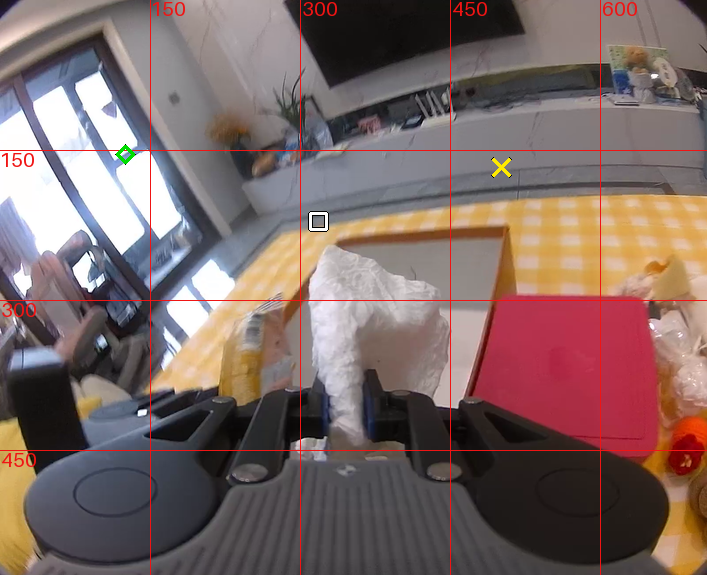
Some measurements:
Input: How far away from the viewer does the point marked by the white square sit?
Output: 198.3 centimeters.
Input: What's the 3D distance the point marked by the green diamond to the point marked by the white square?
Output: 235.4 centimeters.
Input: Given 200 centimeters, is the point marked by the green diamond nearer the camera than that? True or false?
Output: False.
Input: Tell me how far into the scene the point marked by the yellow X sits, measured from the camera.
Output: 148.3 centimeters.
